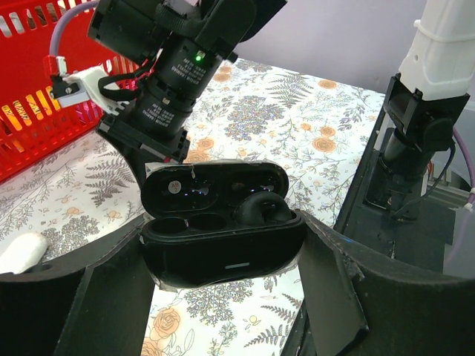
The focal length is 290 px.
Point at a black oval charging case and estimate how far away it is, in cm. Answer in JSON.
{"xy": [195, 245], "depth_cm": 10.2}
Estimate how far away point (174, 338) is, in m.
0.29
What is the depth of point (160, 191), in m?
0.12
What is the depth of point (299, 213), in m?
0.14
